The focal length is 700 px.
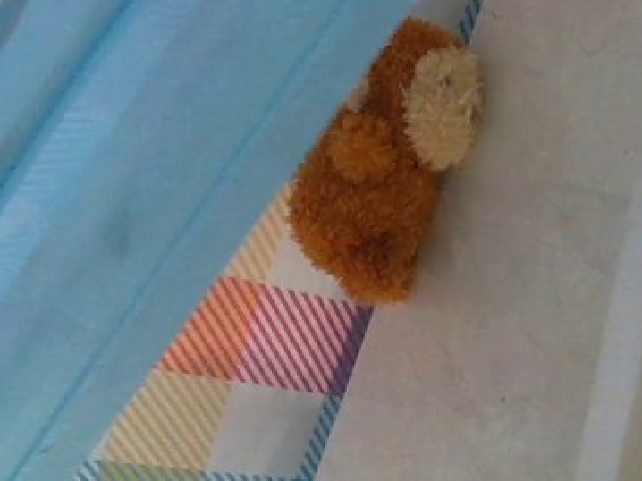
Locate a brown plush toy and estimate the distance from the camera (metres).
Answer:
(385,174), 0.443 metres

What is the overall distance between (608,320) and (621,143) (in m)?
0.089

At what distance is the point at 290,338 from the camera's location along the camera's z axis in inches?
22.84

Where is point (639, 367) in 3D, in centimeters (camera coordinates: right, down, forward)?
(14.1, 5.7, 31.1)

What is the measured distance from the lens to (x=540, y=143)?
0.408 meters

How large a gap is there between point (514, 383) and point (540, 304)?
0.045 metres

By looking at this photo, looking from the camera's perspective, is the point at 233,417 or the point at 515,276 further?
the point at 233,417

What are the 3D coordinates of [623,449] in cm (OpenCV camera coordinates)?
(13.4, 9.3, 30.8)

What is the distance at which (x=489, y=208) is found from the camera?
1.439 feet

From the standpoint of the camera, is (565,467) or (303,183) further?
(303,183)

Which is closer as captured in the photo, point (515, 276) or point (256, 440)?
point (515, 276)

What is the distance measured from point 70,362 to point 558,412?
0.285 metres

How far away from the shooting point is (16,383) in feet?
0.409

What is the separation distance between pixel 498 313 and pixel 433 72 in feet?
0.509

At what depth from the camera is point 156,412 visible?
55.7 centimetres

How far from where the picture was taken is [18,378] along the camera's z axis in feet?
0.409

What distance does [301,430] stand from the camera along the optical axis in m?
0.610

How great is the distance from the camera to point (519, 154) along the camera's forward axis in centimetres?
42.2

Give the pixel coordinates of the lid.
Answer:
(90, 120)
